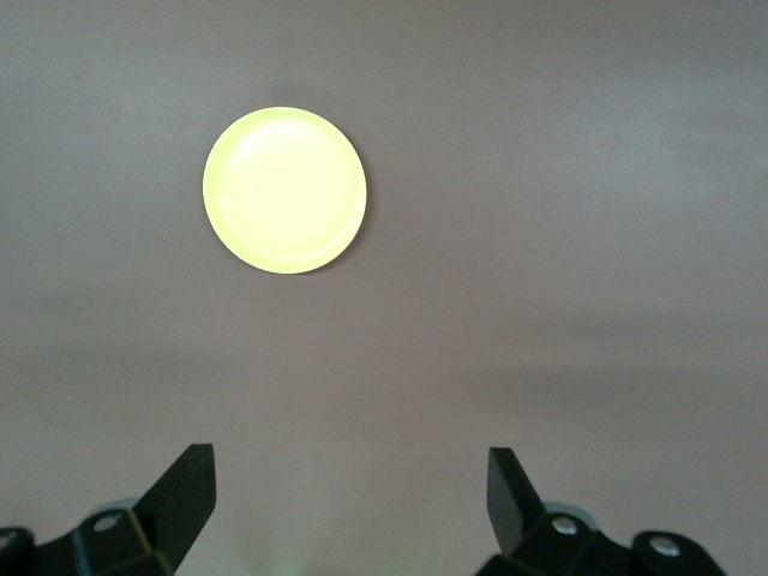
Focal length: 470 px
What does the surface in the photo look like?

It is a plain, smooth grey surface with some soft reflections of light.

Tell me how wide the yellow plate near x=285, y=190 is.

18.5 cm

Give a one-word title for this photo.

Gripper

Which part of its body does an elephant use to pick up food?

An elephant picks up food with its trunk.

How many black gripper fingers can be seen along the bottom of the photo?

Two fingers

